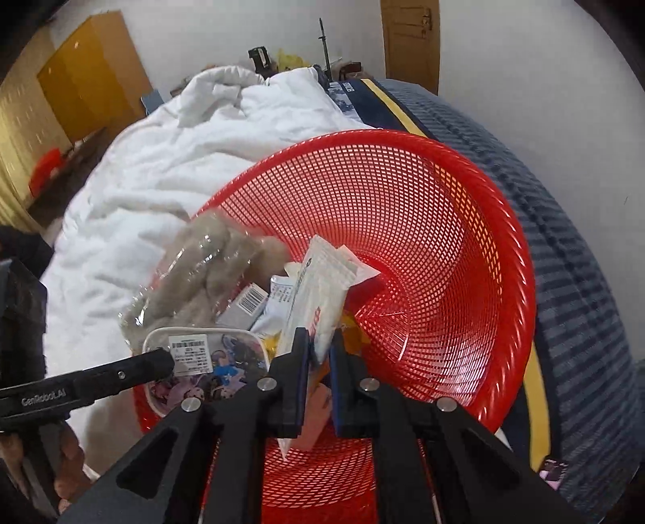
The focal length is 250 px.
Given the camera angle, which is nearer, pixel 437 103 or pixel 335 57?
pixel 437 103

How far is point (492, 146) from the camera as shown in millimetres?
563

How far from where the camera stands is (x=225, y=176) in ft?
1.222

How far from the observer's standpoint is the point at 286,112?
53.7 cm

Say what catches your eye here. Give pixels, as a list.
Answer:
- red mesh basket [503, 241]
- wooden door [409, 36]
- clear bag [201, 274]

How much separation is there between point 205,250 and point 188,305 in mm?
59

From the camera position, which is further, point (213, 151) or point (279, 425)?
point (213, 151)

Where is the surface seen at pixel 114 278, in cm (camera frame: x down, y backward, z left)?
(1.0, -25.7, 28.7)

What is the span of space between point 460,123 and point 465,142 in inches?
6.24

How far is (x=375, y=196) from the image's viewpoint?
22.4 cm

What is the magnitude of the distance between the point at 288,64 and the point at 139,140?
1.493 m

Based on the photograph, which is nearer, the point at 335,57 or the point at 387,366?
the point at 387,366

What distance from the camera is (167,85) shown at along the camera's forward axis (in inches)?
60.83

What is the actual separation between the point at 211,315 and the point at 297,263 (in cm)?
10.7

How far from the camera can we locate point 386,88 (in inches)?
35.36

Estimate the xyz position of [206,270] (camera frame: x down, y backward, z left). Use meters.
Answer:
(0.000, -0.233, 0.116)

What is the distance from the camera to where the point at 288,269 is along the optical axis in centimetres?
26.7

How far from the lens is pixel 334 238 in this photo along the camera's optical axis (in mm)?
261
